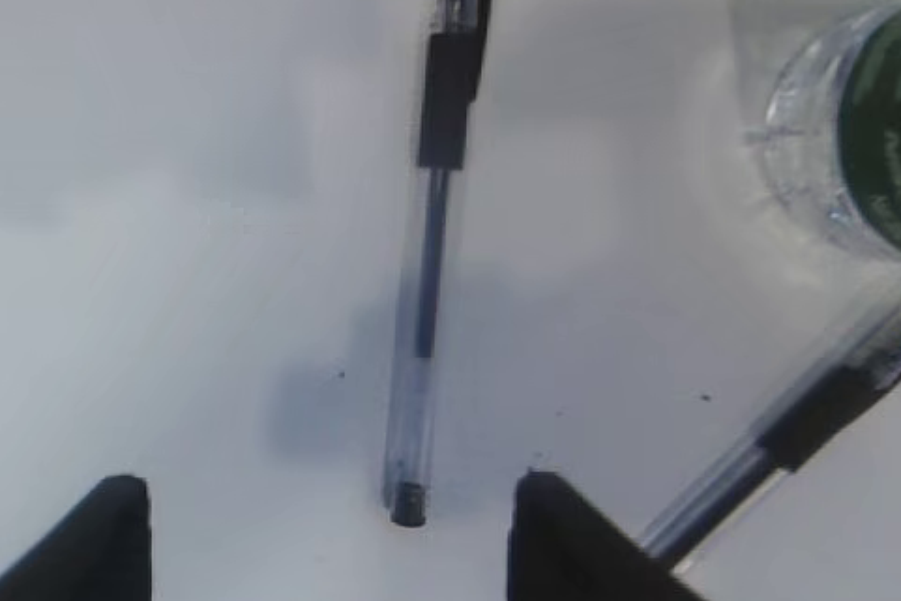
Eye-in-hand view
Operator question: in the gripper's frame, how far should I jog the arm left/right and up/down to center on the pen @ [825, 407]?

right by 124 mm and down by 36 mm

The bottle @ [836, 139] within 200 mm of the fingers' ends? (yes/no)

yes

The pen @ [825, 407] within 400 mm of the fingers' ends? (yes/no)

yes

